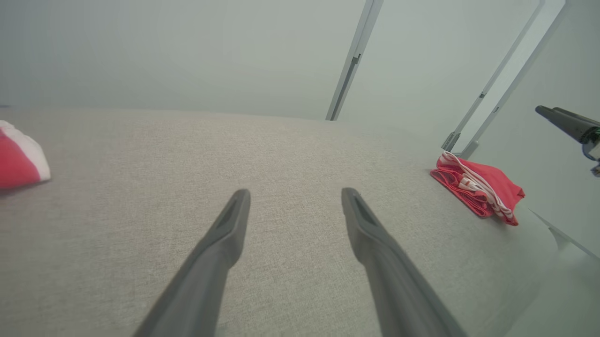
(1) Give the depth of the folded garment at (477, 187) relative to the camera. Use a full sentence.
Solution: The folded garment at (477, 187) is at a depth of 40.0 cm.
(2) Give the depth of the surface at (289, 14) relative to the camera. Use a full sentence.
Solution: The surface at (289, 14) is at a depth of 64.6 cm.
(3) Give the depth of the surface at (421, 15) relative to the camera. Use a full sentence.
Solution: The surface at (421, 15) is at a depth of 82.3 cm.
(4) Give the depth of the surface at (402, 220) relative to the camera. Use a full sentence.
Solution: The surface at (402, 220) is at a depth of 30.5 cm.
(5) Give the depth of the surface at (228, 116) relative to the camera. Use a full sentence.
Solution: The surface at (228, 116) is at a depth of 43.7 cm.
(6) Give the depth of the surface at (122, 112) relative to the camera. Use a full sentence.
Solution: The surface at (122, 112) is at a depth of 35.3 cm.
